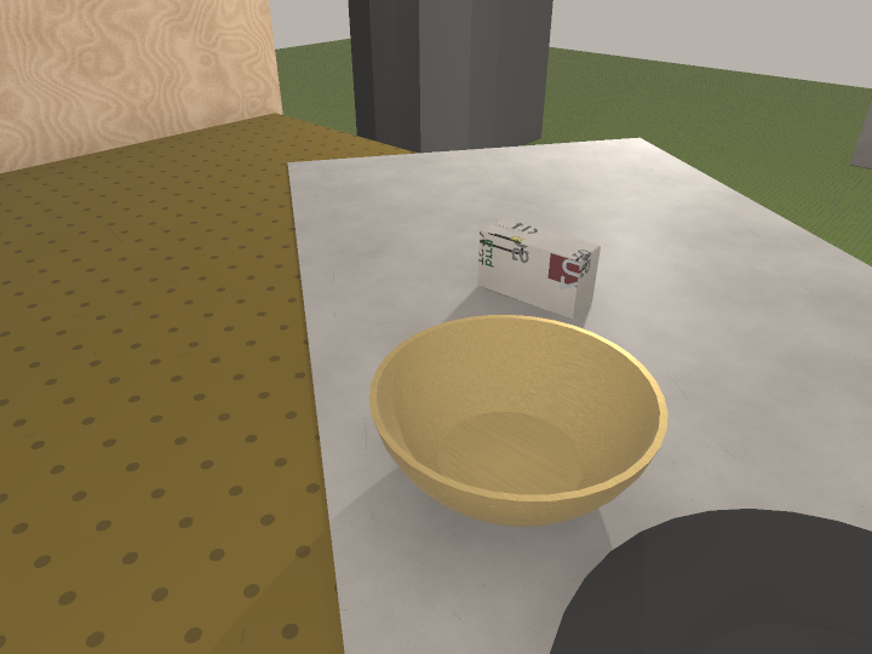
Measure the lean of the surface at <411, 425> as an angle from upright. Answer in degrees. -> 41
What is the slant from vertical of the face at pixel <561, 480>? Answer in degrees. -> 86
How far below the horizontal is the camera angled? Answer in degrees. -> 32
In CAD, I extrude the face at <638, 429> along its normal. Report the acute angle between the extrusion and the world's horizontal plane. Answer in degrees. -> 25
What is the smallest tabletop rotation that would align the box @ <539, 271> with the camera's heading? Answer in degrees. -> 52
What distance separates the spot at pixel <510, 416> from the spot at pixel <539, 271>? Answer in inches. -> 5
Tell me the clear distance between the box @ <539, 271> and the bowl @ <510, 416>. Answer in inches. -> 3
